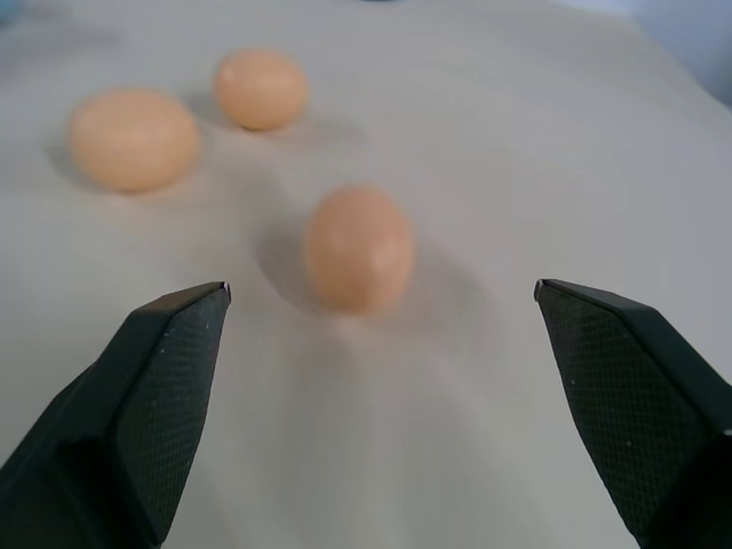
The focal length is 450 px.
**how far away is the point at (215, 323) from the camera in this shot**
0.096 metres

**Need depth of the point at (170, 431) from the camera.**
0.071 metres

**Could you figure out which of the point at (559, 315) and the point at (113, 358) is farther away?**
The point at (559, 315)

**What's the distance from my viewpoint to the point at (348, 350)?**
0.158 metres

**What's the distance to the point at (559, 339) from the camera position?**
0.094 metres

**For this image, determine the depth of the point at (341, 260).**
0.143 metres

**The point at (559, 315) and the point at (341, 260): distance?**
0.070 metres

